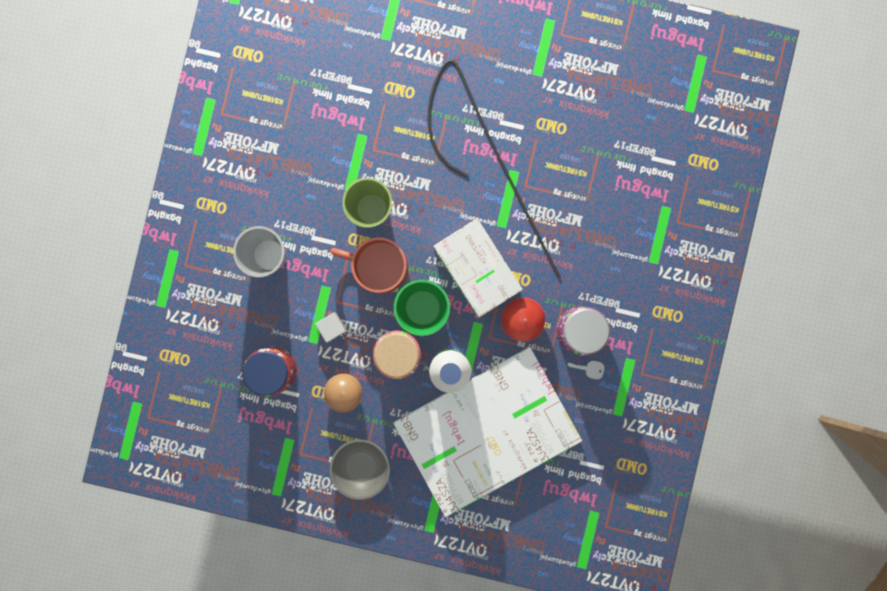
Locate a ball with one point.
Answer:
[343,392]

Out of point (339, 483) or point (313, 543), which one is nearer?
point (339, 483)

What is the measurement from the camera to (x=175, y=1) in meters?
2.765

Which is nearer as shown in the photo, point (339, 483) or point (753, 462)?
point (339, 483)

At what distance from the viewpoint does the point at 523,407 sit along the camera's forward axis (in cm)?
177.5

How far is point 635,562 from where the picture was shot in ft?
5.905

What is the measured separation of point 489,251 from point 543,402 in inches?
9.43

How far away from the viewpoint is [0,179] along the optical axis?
275.9cm

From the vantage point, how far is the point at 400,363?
170.3 centimetres

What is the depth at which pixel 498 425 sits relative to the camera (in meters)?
1.775

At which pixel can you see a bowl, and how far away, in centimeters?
[359, 469], 179.8 centimeters

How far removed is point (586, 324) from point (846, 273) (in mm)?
1277

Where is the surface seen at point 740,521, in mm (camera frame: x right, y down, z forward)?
(681, 518, 2748)

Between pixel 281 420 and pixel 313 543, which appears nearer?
pixel 281 420

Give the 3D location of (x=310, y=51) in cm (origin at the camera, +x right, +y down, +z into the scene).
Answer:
(-20.0, -36.9, 181.1)

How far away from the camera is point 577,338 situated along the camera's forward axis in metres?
1.708

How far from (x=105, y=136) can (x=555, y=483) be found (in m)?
1.496

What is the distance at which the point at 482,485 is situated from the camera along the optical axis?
1.773 metres

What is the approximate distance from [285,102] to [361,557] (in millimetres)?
1294
